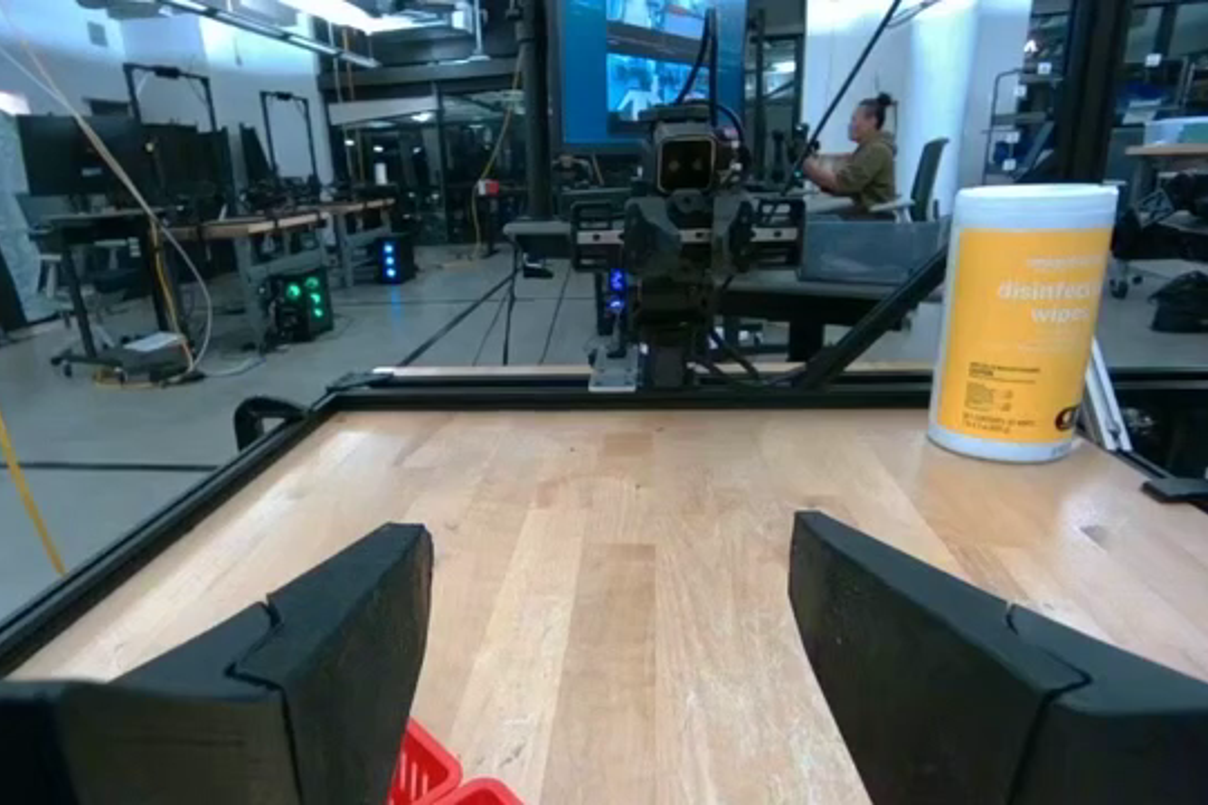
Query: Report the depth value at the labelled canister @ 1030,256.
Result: 53.1 cm.
